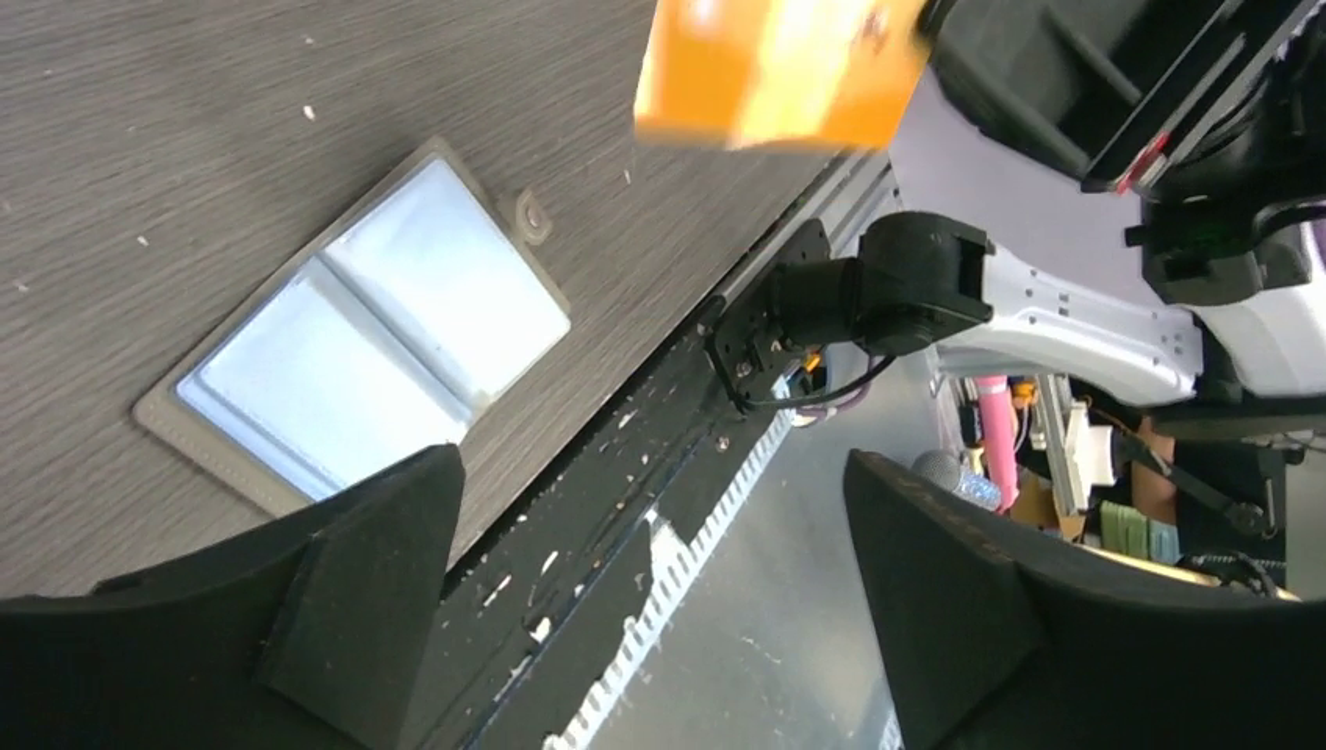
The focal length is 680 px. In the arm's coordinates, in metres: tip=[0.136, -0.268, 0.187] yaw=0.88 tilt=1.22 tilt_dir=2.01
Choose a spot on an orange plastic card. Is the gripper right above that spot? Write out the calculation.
Orange plastic card: at (771, 71)
Going straight down, the gripper lands at: (327, 465)
Gap right in the picture ≈ 0.006 m
Gap up in the picture ≈ 0.084 m
Picture right, in the arm's axes = (cos(yaw), sin(yaw)) = (cos(0.88), sin(0.88)) = (0.637, 0.771)
Picture up, in the arm's axes = (-sin(yaw), cos(yaw)) = (-0.771, 0.637)
Move = gap right * picture right + gap up * picture up = 0.006 * (0.637, 0.771) + 0.084 * (-0.771, 0.637) = (-0.061, 0.058) m
New position = tip + move = (0.136, -0.268) + (-0.061, 0.058) = (0.075, -0.210) m
Length of the move = sqrt((-0.061)^2 + 0.058^2) = 0.084 m
Lined up (within 0.02 m)? 0.084 >= 0.02, so no
